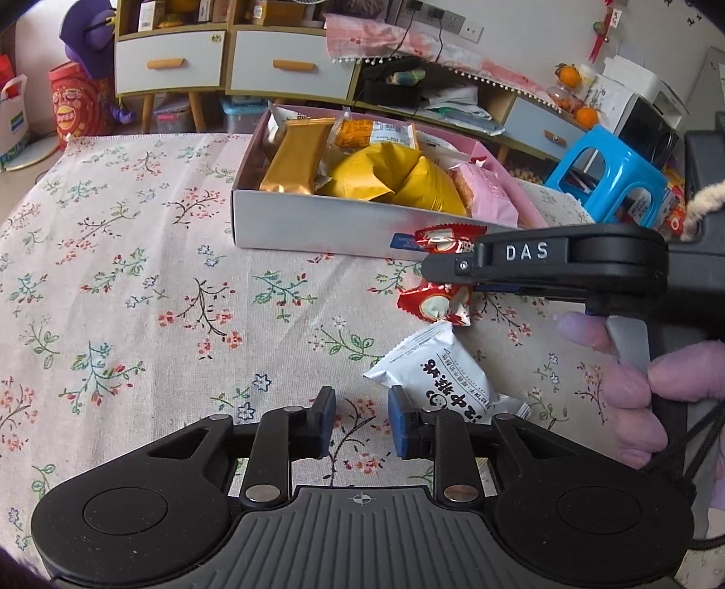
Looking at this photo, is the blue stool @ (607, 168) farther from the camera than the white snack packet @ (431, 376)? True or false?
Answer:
true
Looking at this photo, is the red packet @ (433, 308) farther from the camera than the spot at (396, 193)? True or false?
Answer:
false
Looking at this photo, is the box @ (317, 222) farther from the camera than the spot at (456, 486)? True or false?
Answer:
true
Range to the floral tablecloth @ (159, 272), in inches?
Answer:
approximately 7.7 in
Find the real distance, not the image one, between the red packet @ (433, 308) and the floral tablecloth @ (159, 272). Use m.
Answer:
approximately 0.182 m
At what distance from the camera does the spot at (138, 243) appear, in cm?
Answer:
approximately 20.6 cm
